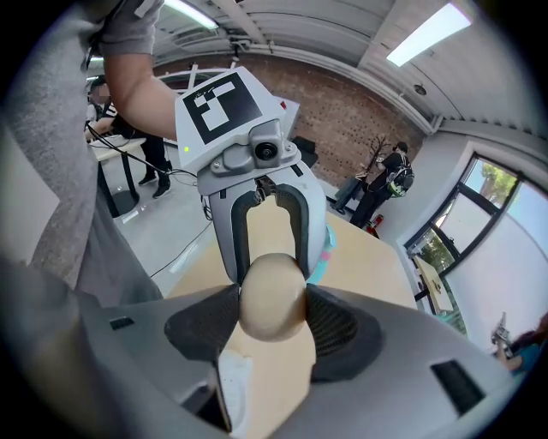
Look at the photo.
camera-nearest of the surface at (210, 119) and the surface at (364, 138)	surface at (210, 119)
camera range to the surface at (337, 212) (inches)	104
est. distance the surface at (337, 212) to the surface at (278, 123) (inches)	115
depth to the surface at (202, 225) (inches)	55
